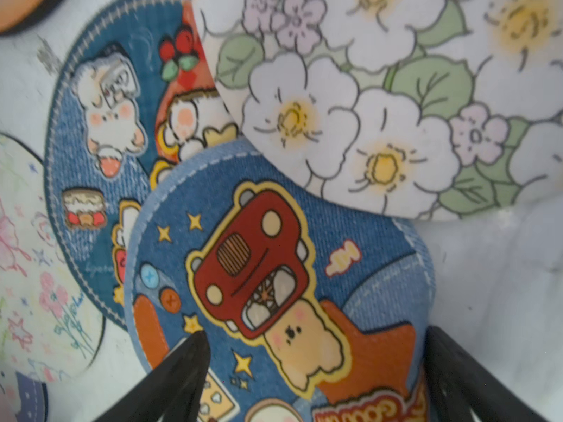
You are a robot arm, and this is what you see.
TCP line-up move for the blue cartoon coaster at (302, 280) (centimeters; positive means left and up)	[+0.5, +2.2]
Cam-frame fingertip up/down to face the floral coaster at (422, 109)	up
the floral coaster at (422, 109) lateral offset from jaws (centimeters; count left as positive)	-3.8
end effector advance needed to reach the blue cartoon coaster at (302, 280) (centimeters)	0.9
fingertip plane to the floral coaster at (422, 109) (centimeters)	2.8
